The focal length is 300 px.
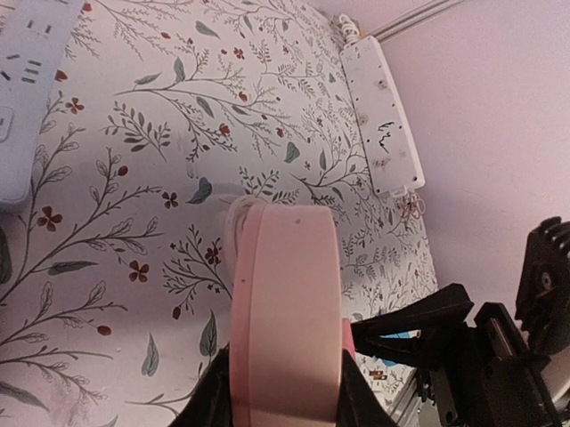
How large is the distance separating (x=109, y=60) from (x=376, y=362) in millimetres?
425

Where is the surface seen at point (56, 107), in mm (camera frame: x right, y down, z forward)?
(-141, -64, 146)

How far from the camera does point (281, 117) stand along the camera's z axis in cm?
32.5

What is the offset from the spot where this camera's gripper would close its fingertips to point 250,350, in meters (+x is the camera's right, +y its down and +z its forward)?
(-0.008, -0.018, -0.027)

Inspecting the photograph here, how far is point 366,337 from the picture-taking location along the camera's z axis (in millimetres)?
163

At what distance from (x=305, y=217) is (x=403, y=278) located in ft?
1.444

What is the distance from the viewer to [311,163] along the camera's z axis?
1.129ft

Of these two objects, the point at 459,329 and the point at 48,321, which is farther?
the point at 459,329

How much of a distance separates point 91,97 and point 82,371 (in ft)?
0.556

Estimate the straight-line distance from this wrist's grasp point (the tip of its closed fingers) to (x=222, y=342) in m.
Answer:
0.120

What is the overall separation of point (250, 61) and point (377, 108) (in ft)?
0.810

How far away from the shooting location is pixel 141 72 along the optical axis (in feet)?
0.659

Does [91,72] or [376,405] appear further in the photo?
[91,72]

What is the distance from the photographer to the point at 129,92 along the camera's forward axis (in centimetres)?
19.0

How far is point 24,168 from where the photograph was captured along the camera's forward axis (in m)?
0.107

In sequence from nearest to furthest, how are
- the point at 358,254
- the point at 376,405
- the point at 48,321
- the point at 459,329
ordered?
the point at 376,405
the point at 48,321
the point at 459,329
the point at 358,254

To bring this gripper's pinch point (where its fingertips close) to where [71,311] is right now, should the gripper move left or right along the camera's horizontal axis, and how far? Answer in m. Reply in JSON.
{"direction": "left", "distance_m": 0.114}

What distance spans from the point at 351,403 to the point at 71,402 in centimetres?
14.9

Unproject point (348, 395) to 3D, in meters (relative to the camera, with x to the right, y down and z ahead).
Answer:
(0.017, 0.048, 0.067)

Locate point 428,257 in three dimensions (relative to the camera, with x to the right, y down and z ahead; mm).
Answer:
(329, 108, 624)

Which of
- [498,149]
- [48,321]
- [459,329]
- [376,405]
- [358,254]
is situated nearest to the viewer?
[376,405]

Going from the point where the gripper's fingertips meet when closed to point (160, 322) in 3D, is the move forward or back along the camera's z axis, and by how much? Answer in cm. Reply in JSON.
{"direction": "forward", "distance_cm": 7.5}

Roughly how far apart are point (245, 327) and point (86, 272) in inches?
4.94

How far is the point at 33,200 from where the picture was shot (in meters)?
0.128

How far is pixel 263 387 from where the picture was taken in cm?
6.4

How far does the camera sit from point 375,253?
0.411 m

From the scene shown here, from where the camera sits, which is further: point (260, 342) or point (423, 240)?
point (423, 240)
